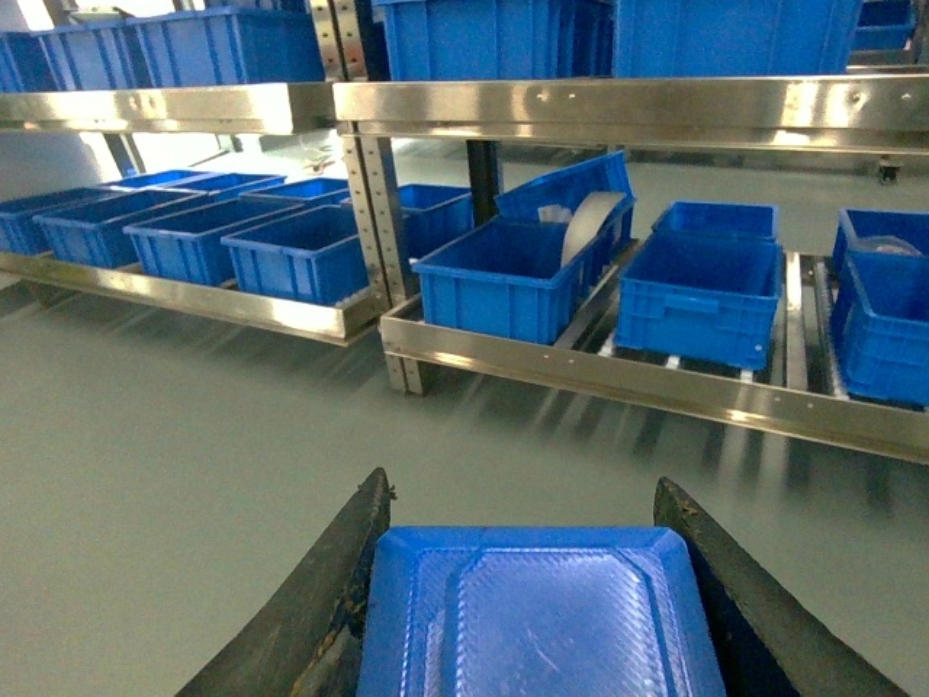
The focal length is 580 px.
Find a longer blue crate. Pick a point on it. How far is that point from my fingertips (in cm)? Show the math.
Where the fingertips would meet: pixel (525, 491), depth ≈ 10.0 cm
Longer blue crate: pixel (482, 610), depth ≈ 6.8 cm
Ahead = object depth - fingertip depth = 6.8 - 10.0 = -3.2 cm
Right of the fingertips ≈ -0.8 cm
Down from the fingertips ≈ 0.7 cm
Straight-line distance = √(ahead² + right² + down²) = √((-3.2)² + (-0.8)² + 0.7²) = 3.4 cm
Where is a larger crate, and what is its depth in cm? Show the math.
Position in the image: (665, 37)
Edges: (616, 38), (851, 38)
Apparent span = 851 - 616 = 235 px
Actual span ≈ 32.4 cm
Depth = focal length × actual span / apparent span = 580 × 32.4 / 235 = 80.0 cm
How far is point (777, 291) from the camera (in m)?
1.168
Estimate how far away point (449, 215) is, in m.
2.010
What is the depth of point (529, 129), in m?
1.040
